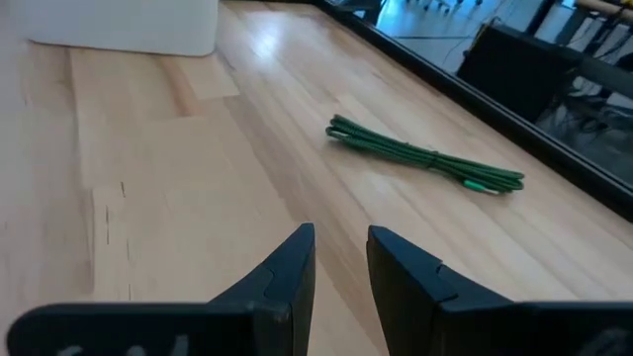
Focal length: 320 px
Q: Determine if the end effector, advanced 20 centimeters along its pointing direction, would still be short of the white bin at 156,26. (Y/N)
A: Y.
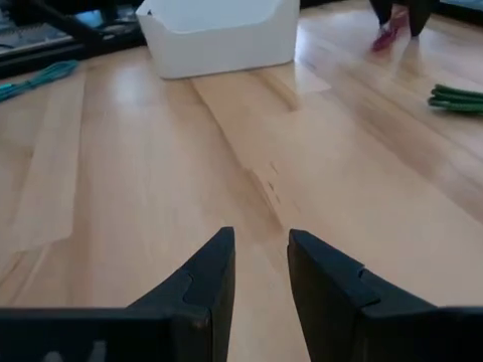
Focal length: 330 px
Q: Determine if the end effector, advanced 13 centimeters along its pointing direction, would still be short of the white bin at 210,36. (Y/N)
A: Y.
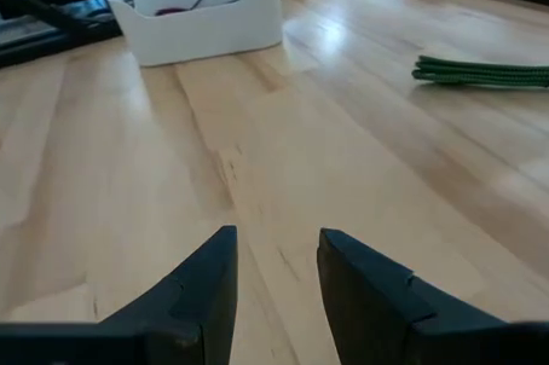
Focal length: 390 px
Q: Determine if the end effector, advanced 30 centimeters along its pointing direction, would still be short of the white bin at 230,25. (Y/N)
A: Y.
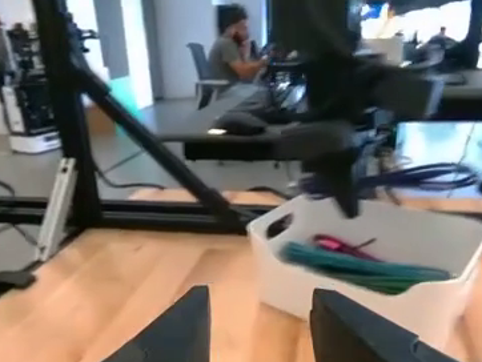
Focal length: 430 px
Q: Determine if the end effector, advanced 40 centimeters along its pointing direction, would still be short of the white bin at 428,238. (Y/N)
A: N.
